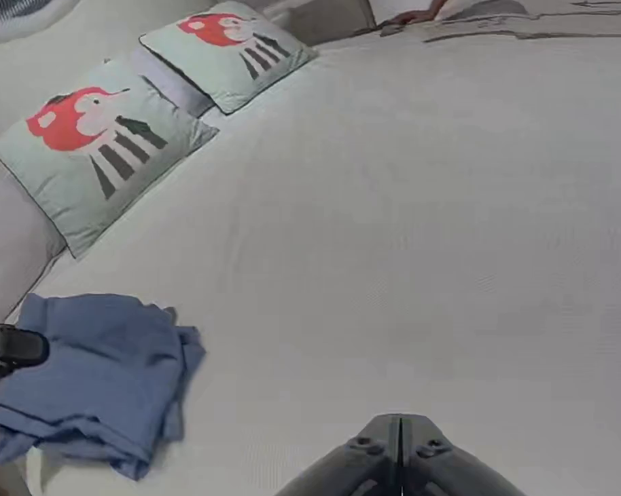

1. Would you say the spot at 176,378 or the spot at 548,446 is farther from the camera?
Looks like the spot at 176,378.
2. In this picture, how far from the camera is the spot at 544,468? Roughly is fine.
Roughly 15 cm from the viewpoint.
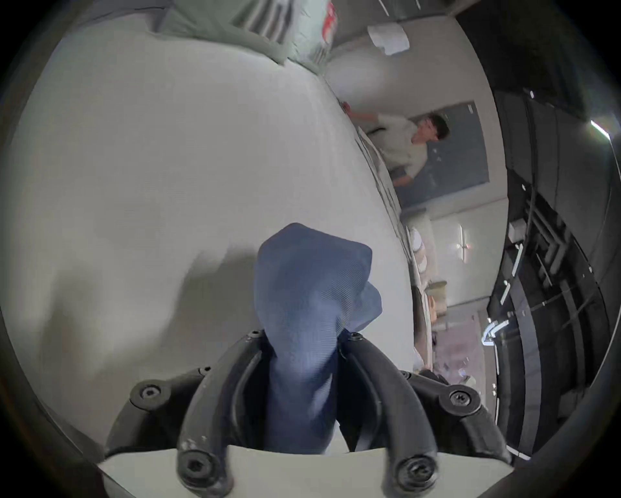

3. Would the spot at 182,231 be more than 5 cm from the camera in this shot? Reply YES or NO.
YES
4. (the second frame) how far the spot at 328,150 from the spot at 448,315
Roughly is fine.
They're about 692 cm apart.
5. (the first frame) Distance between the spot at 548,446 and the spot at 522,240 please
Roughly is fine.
roughly 16 cm
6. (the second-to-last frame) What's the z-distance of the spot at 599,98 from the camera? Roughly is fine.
Its depth is about 37 cm.
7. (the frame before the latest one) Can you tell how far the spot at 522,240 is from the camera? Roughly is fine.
Estimated at 27 cm.
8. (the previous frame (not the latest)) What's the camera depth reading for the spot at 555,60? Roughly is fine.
It's 51 cm away.
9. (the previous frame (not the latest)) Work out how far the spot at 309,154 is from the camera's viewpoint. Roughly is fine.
It's roughly 55 cm from the lens.
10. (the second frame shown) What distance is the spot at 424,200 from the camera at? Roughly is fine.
It's about 279 cm away.
